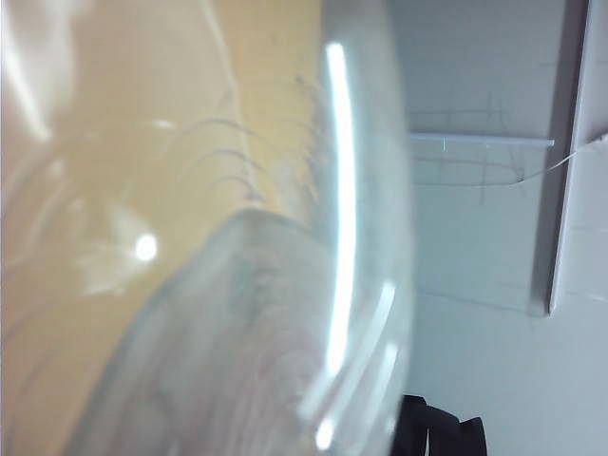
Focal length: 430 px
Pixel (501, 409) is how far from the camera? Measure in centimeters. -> 170.1
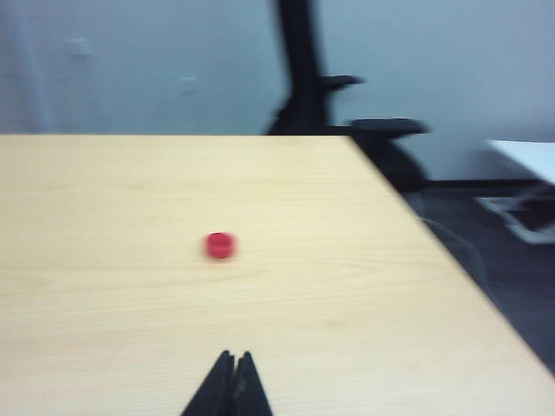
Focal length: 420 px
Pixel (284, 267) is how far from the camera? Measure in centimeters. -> 42.4
